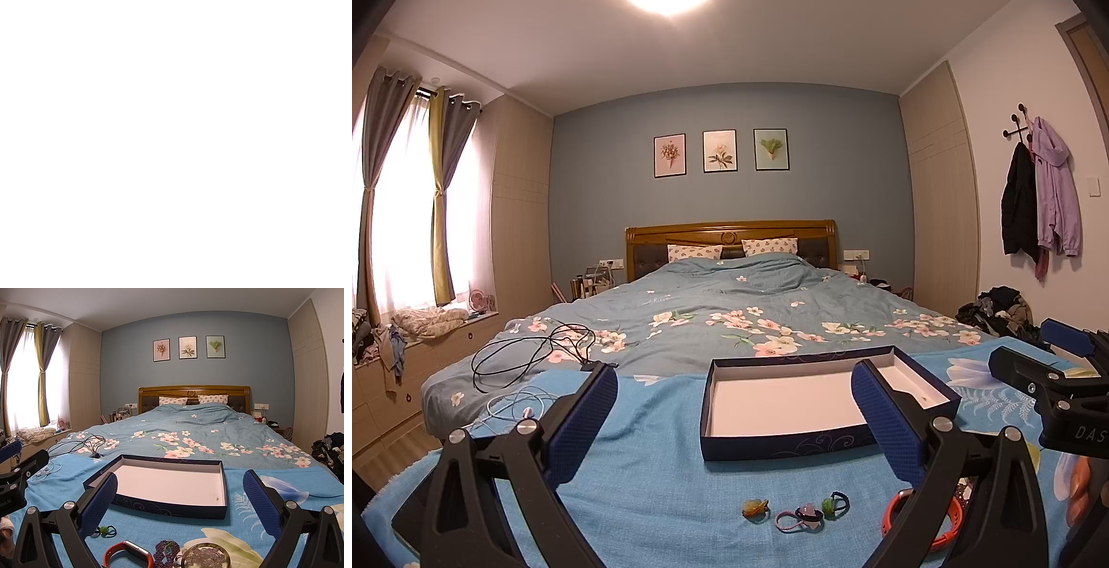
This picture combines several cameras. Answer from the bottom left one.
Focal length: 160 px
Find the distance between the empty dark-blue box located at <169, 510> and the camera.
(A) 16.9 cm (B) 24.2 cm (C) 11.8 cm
B
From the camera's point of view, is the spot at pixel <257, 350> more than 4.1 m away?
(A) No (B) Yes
A
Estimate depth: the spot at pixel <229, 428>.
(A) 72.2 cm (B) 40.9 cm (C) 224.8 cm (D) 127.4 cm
D
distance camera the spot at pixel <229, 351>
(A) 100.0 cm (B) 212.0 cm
B
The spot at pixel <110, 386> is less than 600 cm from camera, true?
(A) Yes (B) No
A
